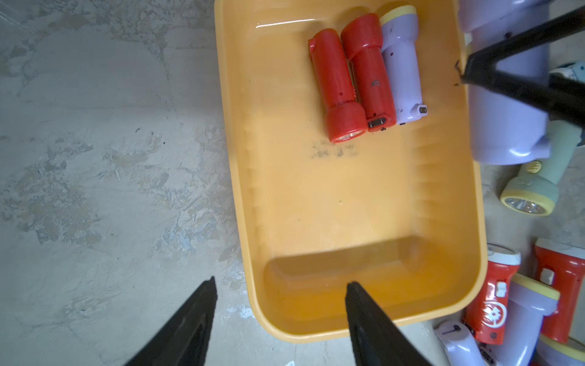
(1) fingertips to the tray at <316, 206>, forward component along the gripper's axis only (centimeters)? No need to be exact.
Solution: Looks like 16 cm.
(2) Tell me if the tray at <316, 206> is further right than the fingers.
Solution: yep
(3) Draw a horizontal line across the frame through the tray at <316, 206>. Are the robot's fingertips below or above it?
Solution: In the frame, the robot's fingertips are below the tray at <316, 206>.
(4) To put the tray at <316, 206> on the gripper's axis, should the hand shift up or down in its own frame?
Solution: Go down.
